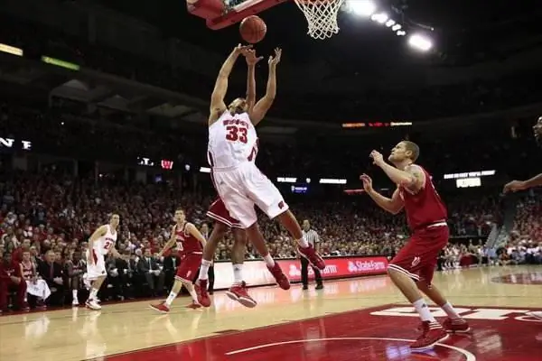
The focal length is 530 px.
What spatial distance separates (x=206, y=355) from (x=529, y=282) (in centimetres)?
1127

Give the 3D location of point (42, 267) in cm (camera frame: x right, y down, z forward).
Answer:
(-510, 195, 1191)

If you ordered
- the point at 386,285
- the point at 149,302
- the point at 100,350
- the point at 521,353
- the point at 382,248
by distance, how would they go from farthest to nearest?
the point at 382,248, the point at 386,285, the point at 149,302, the point at 100,350, the point at 521,353

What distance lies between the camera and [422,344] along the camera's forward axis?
4840mm

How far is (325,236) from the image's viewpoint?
88.0 feet

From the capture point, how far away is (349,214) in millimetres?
32406

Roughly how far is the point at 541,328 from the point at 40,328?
6.53m

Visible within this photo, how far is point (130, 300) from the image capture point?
12.5 meters

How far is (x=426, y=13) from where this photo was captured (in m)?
26.0

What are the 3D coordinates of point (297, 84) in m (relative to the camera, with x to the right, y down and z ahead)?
(1.74, -6.27, 34.66)

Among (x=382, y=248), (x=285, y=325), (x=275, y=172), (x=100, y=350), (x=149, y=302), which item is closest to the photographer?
(x=100, y=350)

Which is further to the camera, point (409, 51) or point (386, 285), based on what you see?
point (409, 51)

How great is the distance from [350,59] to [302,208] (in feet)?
31.3

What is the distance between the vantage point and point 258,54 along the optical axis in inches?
1158

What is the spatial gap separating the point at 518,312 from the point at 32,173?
58.7 ft

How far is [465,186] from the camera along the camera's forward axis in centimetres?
3347

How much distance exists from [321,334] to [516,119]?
101 feet

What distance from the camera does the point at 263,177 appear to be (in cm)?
554

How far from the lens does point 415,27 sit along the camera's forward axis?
24.1 m

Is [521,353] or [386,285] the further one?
[386,285]

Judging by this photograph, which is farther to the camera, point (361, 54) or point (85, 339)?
point (361, 54)

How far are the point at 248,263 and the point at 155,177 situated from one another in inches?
550

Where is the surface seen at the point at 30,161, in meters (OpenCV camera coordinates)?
(-10.72, -0.87, 23.70)
